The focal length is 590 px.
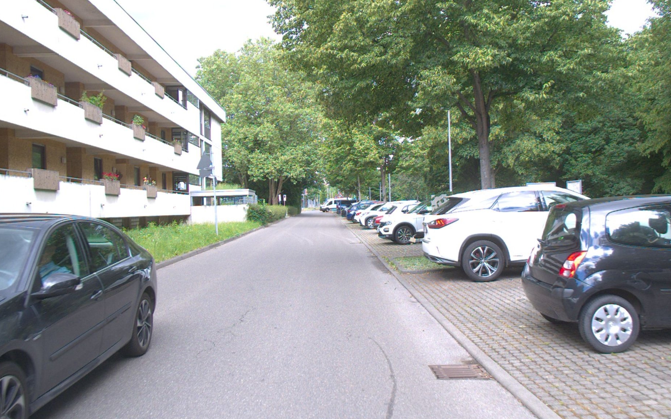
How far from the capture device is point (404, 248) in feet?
63.7

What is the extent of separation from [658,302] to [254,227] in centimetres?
3075

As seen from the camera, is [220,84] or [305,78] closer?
[305,78]

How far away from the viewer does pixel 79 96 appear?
2578 cm

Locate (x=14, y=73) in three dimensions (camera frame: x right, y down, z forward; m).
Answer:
(-11.04, -4.46, 20.18)

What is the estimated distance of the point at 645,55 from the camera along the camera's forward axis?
44.0 feet

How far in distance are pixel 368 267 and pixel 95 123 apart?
1424 centimetres

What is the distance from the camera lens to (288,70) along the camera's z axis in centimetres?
1483

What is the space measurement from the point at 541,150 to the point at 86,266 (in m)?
37.2

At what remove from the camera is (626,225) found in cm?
703

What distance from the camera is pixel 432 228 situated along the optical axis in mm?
11454

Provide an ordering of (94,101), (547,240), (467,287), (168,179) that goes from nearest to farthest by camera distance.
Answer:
(547,240), (467,287), (94,101), (168,179)

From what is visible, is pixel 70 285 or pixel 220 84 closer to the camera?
pixel 70 285

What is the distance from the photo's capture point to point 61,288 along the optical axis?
13.4 feet

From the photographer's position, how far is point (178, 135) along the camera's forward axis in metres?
43.5

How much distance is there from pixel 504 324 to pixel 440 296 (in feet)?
8.09

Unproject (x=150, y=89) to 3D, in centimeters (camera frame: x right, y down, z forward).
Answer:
(-982, -609, 3125)

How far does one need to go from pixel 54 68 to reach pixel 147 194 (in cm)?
862

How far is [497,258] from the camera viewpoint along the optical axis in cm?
1100

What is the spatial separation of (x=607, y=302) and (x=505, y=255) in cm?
526

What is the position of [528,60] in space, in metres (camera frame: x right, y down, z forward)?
(4.17, -3.06, 12.68)

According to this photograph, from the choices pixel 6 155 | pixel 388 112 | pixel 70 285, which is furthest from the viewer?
pixel 6 155

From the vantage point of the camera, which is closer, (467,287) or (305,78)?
(467,287)
